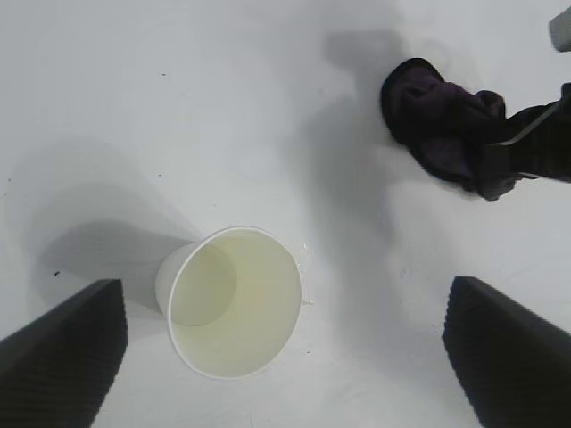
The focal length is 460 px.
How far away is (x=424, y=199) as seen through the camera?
390 millimetres

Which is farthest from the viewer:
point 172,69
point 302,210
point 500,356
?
point 302,210

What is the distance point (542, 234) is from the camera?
0.45 meters

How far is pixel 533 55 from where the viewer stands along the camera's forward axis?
46.1 cm

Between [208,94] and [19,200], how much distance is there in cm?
12.9

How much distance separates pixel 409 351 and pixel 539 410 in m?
0.30

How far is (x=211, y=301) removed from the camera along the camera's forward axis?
0.30 meters

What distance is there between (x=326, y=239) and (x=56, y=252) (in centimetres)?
17.9

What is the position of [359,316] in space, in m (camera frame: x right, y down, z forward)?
(0.052, 0.088, 0.353)

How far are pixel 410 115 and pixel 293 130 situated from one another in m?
0.10

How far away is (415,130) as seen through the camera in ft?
1.20

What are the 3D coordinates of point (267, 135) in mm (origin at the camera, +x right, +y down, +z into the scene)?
(-17, -47, 325)

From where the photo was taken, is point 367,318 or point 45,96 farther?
point 367,318

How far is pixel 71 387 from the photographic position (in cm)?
9.6

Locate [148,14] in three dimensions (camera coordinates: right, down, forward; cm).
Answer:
(-9.0, -11.8, 29.2)

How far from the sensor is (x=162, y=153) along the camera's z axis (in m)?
0.29

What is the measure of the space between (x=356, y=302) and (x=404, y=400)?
92 mm

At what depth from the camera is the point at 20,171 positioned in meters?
0.25

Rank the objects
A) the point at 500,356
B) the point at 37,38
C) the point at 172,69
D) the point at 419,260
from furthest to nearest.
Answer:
the point at 419,260
the point at 172,69
the point at 37,38
the point at 500,356

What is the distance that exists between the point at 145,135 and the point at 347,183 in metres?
0.15

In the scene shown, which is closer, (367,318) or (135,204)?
(135,204)

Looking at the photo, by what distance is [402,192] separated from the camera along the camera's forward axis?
1.247 ft
